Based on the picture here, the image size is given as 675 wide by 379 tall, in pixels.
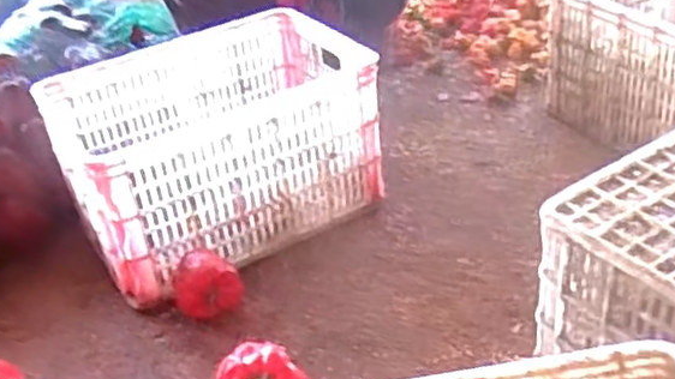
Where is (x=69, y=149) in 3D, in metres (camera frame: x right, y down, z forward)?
(-0.486, -0.073, 1.434)

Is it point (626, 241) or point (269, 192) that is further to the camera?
point (269, 192)

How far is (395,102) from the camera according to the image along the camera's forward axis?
6.504ft

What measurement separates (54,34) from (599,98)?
1.149 metres

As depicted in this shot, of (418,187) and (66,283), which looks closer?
(66,283)

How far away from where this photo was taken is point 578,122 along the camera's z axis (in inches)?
64.57

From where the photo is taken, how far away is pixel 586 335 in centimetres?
94.9

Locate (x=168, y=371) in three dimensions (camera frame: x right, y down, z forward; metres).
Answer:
(-0.252, 0.272, 1.179)

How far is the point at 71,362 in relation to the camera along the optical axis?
1.187m

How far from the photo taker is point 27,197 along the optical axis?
4.888 ft

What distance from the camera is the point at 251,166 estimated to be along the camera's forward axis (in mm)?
1306

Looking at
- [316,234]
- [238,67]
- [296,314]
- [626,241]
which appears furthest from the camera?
[238,67]

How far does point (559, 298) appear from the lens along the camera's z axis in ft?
3.178

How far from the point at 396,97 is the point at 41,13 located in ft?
2.785

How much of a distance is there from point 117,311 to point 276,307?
262 millimetres

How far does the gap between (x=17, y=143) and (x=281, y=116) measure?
574mm

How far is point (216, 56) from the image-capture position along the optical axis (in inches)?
61.86

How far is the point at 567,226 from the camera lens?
0.910 m

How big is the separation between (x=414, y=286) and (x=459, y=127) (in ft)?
1.710

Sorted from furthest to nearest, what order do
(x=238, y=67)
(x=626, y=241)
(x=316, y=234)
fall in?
(x=238, y=67), (x=316, y=234), (x=626, y=241)

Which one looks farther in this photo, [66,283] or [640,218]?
[66,283]

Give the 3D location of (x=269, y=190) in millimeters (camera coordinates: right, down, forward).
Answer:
(-115, 1, 1341)

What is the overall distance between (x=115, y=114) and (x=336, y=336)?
0.626 meters
